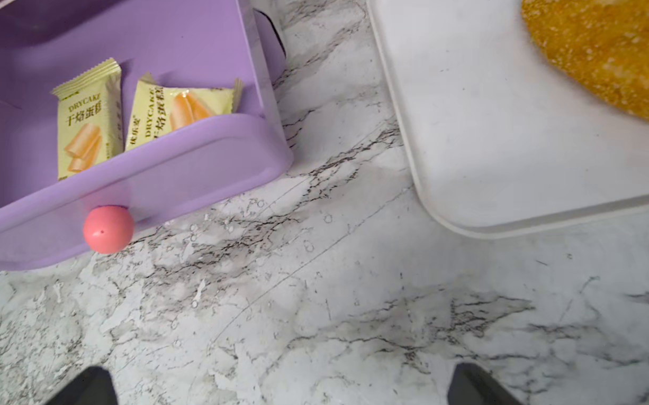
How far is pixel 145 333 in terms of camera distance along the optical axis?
0.257 metres

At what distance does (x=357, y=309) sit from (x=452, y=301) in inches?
2.12

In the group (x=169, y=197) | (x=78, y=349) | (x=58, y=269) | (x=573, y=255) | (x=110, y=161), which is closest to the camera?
(x=110, y=161)

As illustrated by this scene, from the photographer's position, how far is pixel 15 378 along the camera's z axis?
0.273 metres

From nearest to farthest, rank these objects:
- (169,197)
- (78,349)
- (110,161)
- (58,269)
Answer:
(110,161), (169,197), (78,349), (58,269)

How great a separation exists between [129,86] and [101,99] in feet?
0.067

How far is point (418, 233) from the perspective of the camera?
232mm

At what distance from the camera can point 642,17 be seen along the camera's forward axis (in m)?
0.186

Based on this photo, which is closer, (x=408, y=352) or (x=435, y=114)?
(x=408, y=352)

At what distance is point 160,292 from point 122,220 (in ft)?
0.385

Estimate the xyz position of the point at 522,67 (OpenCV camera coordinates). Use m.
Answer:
(0.127, -0.083, 0.248)

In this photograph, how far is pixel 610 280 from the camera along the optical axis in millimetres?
199

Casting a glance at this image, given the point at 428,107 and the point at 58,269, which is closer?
the point at 428,107

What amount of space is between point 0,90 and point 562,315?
14.66 inches

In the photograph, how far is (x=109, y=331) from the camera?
265 millimetres

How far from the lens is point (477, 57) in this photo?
0.259 metres

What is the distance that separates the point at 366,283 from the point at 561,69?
0.543 ft

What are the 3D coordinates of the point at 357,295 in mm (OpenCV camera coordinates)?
(19, 53, 229)

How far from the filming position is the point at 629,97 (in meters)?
0.199

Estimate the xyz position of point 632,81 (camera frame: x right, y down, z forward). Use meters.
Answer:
(0.150, -0.056, 0.195)

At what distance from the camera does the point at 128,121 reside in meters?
0.220

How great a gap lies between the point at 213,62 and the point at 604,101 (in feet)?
0.763

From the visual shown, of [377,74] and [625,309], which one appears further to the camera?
[377,74]
